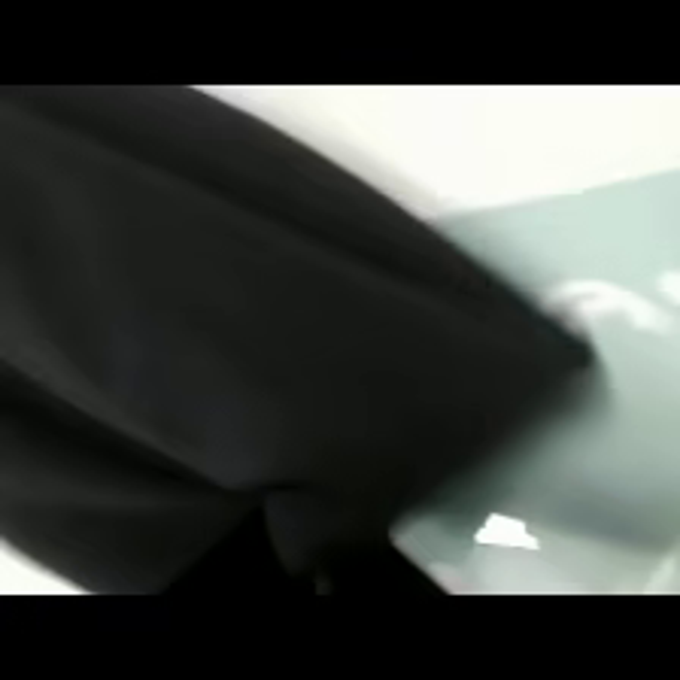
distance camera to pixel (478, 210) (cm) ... 13.3
